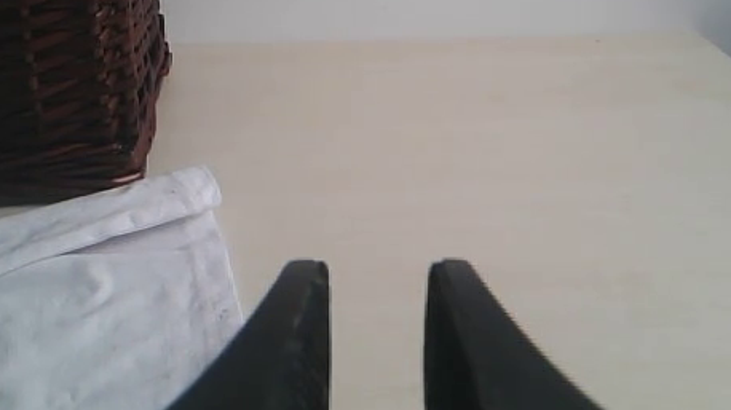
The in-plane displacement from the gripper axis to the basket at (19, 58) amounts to 19 centimeters left and 6 centimeters down.
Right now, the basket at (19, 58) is 37 centimeters from the gripper tips.
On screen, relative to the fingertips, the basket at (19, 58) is higher.
